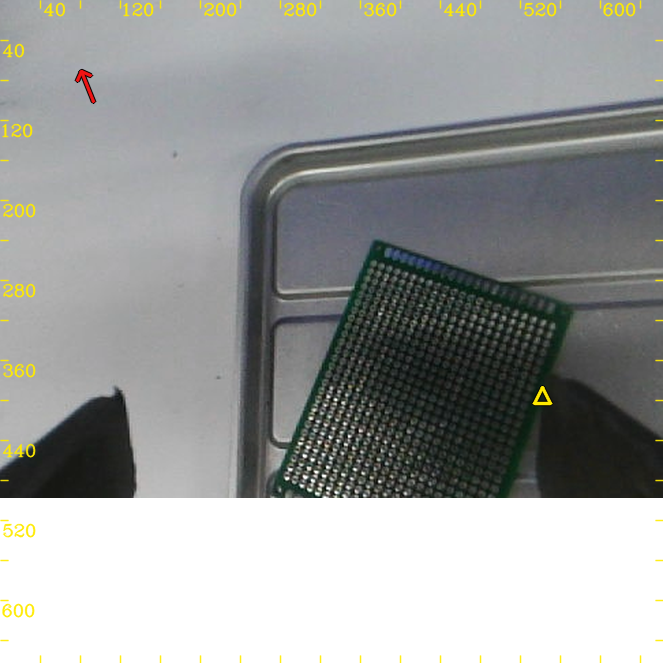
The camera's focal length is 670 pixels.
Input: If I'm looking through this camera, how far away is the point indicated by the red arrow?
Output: It's about 262 mm away.
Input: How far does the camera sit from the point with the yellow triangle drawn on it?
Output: Its depth is about 184 mm.
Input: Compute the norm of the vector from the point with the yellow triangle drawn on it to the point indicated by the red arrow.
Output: They're about 204 mm apart.
